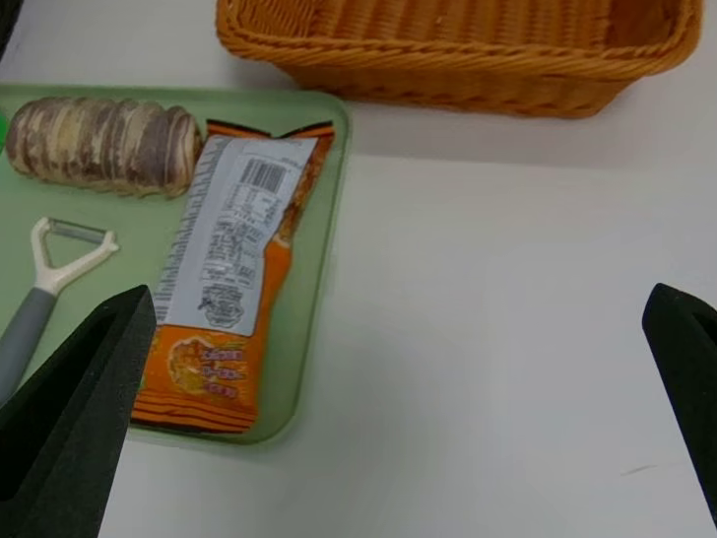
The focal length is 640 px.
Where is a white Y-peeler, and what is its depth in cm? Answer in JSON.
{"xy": [19, 337], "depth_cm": 42.4}
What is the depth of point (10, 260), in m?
0.465
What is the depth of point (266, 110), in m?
0.480
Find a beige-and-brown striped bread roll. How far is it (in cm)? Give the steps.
Pixel: (94, 143)
Opposite edges: (96, 189), (109, 99)
Apparent size = √((109 - 96)² + (189 - 99)²) = 91 px
Actual size ≈ 6.3 cm
Depth = focal length · actual size / apparent size = 640 · 6.3 / 91 = 44.3 cm
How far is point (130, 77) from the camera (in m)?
0.513
